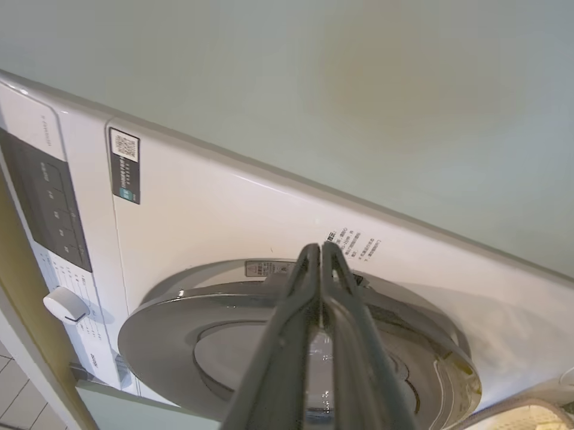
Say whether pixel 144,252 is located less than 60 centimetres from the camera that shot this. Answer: Yes.
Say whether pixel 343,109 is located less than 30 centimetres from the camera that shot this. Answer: Yes.
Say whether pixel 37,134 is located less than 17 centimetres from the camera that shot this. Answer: No.
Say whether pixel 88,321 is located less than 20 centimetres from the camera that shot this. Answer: No.
